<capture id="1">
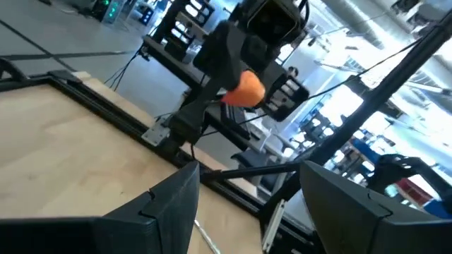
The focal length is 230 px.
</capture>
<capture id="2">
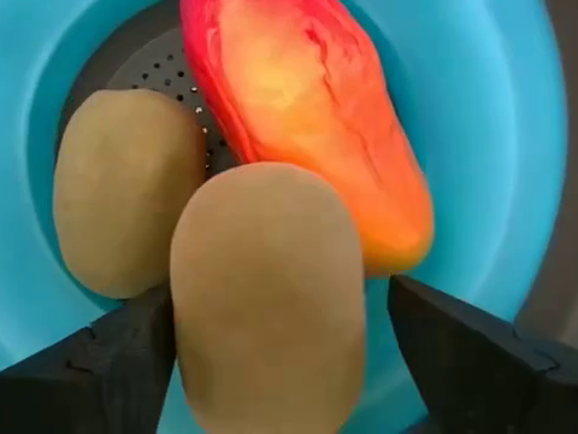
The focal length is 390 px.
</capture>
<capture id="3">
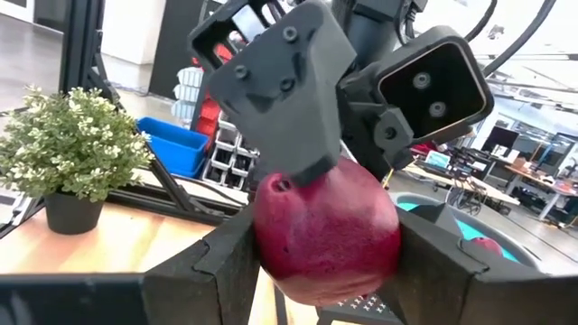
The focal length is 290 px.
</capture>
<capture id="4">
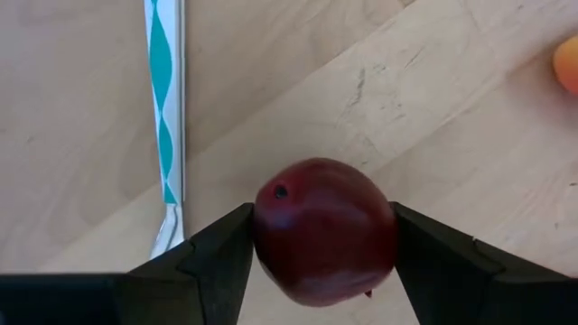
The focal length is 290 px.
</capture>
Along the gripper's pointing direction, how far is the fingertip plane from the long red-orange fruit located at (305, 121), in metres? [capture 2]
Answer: 0.010 meters
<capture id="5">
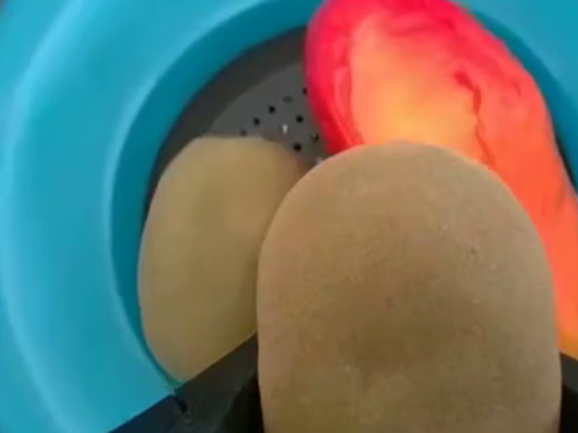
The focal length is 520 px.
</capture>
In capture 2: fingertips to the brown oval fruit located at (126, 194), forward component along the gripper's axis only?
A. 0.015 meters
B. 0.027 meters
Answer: A. 0.015 meters
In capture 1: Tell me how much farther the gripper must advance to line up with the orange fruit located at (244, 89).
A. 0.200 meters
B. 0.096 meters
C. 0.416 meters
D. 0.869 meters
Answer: B. 0.096 meters
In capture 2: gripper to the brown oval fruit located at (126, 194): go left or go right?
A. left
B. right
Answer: A. left
